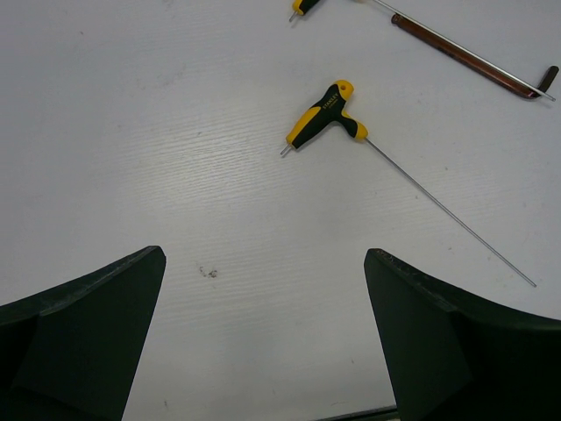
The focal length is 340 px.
Prompt: How far must the arm move sideways so the gripper is aligned with the yellow-black T-handle at pixel [328, 110], in meters? A rough figure will do. Reply in plain English.
Response: The side-to-side move that centers the gripper on the yellow-black T-handle at pixel [328, 110] is 0.05m right.

Prompt: how much further does the gripper need to advance to be level with the yellow-black T-handle at pixel [328, 110]
In meters, please. A rough figure will do. Reply in plain English.
Response: The remaining forward travel before the fingers are even with the yellow-black T-handle at pixel [328, 110] is 0.18m.

